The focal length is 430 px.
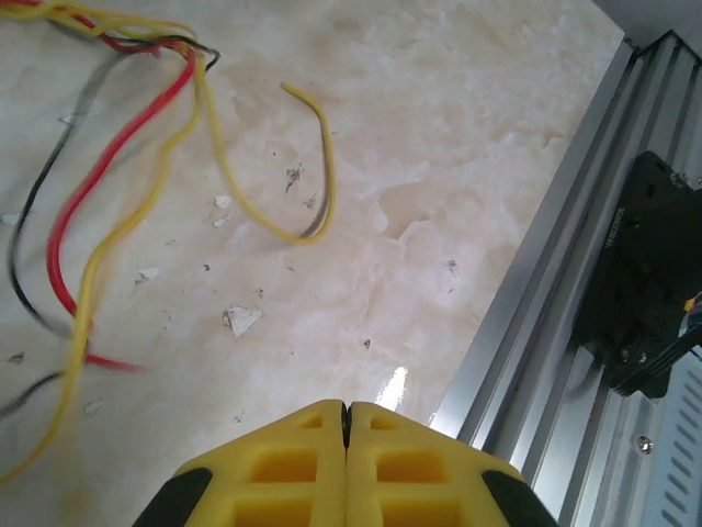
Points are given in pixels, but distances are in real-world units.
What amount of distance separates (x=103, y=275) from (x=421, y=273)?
15.1 centimetres

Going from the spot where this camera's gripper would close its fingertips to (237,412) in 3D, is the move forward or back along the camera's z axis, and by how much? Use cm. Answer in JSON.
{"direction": "forward", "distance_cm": 8.2}

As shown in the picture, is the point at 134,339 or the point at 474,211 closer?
the point at 134,339

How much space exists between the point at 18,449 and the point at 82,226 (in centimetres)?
8.5

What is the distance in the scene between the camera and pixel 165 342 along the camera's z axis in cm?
17.4

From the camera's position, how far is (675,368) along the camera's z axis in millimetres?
284

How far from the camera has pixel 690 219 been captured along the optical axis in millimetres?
259

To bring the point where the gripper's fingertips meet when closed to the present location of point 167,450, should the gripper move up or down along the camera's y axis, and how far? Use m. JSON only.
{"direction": "down", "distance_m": 0.035}

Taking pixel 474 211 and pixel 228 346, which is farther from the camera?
pixel 474 211

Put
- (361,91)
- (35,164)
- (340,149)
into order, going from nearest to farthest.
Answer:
(35,164) < (340,149) < (361,91)

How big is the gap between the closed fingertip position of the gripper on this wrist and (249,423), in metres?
0.096

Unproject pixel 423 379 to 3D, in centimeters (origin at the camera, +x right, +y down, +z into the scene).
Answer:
(4.0, 5.5, 21.3)

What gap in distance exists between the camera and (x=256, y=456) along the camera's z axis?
0.230ft

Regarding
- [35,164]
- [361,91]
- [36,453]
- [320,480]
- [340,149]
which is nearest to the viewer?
[320,480]

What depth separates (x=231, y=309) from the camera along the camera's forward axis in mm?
188

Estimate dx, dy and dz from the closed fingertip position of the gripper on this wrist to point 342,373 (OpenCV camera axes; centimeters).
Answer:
(-0.1, 1.5, 10.4)

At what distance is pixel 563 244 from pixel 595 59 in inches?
8.22

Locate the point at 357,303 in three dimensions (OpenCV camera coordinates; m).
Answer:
(0.007, 0.018, 0.212)

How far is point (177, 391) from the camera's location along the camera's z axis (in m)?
0.170

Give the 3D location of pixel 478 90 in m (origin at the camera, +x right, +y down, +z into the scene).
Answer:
(0.096, -0.125, 0.303)

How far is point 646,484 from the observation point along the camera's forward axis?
24.3 centimetres

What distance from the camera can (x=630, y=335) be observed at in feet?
0.879

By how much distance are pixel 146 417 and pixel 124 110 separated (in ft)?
0.452

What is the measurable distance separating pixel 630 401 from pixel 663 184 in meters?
0.186

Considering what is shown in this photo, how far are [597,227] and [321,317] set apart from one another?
21.9 cm

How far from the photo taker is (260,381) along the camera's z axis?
18.3 cm

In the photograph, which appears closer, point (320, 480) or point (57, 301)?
point (320, 480)
